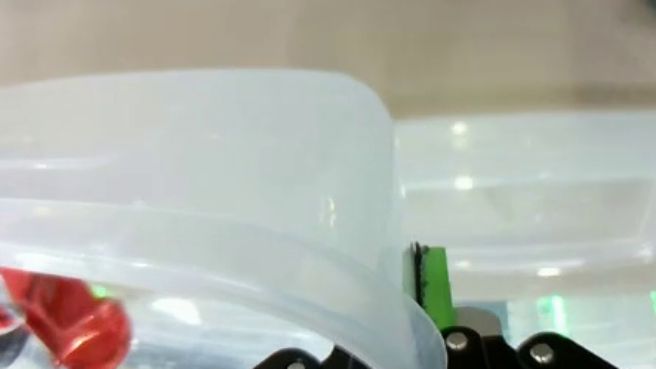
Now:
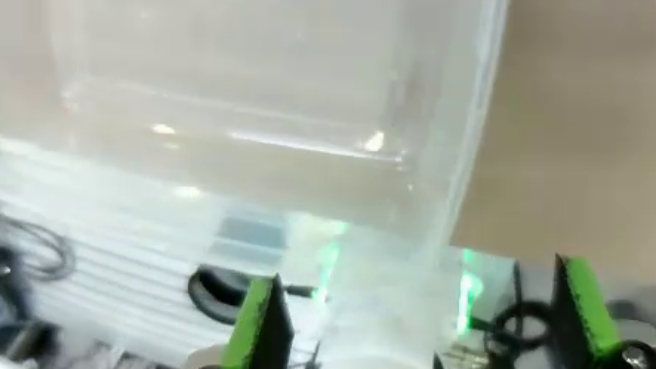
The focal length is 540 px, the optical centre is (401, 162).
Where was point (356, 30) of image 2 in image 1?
[627, 189]
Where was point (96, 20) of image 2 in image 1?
[410, 215]
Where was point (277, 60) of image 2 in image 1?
[571, 216]
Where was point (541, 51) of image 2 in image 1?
out of view
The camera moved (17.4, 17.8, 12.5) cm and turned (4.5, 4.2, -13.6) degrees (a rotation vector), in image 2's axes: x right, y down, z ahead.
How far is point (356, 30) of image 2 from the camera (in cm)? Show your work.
In image 1: (627, 189)
Lens distortion: too large to triangulate
Depth by eye ≈ 31.7 cm
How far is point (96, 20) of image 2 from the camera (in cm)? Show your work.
In image 1: (410, 215)
Lens distortion: too large to triangulate
Depth by eye ≈ 32.9 cm
